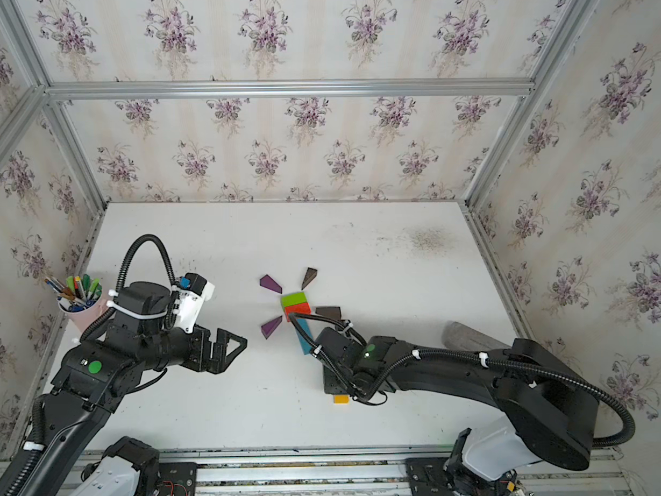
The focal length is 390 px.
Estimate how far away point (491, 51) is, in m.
0.93
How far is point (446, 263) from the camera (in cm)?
109.9
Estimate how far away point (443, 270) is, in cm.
107.3
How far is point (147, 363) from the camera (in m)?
0.55
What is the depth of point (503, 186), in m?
1.15
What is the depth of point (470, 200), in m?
1.25
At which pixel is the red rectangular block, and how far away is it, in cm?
(288, 300), 100.5 cm
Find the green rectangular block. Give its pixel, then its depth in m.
(293, 299), 0.999 m
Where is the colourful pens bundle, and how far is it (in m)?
(76, 293), 0.902 m
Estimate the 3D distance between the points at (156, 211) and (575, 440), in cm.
111.8
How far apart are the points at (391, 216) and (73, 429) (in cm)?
102.5
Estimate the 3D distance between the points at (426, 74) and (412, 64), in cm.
4.3
